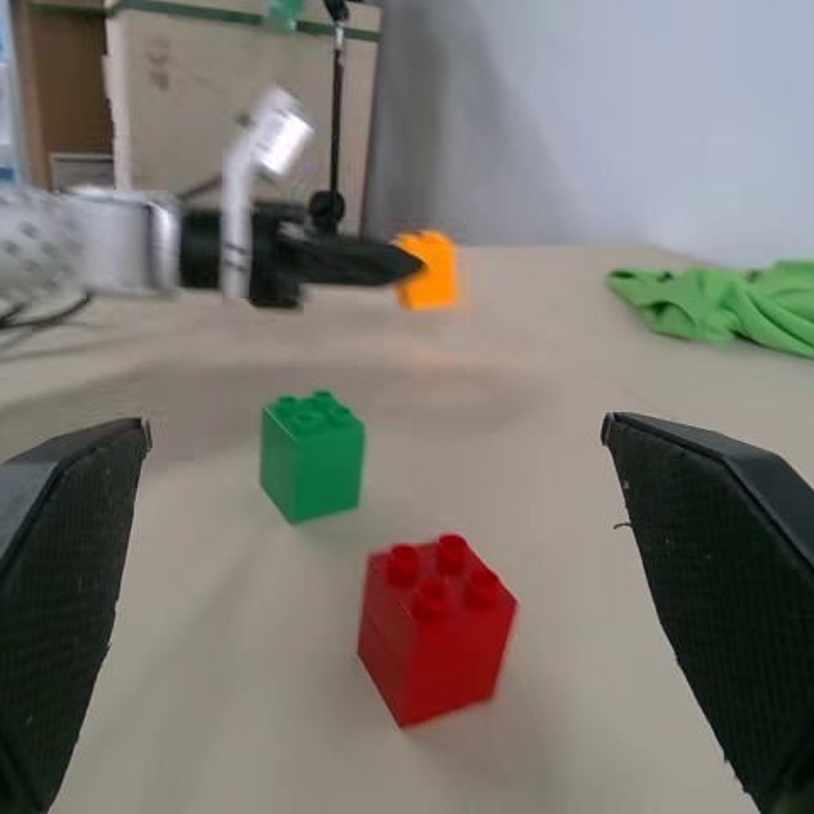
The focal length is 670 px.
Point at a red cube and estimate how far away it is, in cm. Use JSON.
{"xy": [438, 611], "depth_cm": 17.1}
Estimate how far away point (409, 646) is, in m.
0.174
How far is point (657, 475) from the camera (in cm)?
8.8
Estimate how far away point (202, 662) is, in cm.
20.0
